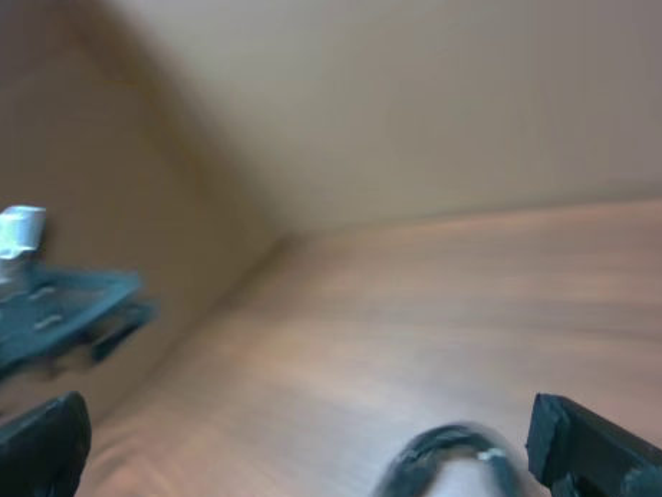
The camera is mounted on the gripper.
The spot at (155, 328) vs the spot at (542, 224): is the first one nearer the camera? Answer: no
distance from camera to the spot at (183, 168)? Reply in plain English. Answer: Roughly 104.3 cm from the viewpoint.
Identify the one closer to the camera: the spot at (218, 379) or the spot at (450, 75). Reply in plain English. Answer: Should be the spot at (450, 75).
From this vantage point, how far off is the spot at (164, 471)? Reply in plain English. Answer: Its depth is about 66.8 cm.
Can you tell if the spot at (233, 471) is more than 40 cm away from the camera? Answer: yes
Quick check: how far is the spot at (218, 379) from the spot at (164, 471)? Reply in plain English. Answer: Around 16.8 cm.
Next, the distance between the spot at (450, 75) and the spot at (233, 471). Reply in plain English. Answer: Estimated: 59.7 cm.
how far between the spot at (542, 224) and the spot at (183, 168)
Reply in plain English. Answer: Approximately 75.3 cm.
